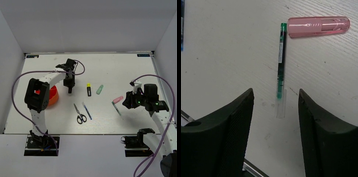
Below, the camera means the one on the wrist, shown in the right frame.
I need the width of the pink highlighter seen at (318, 26). A rough figure will do. -> 26 millimeters
The pink highlighter seen at (318, 26), length end to end? A rough figure will do. -> 85 millimeters
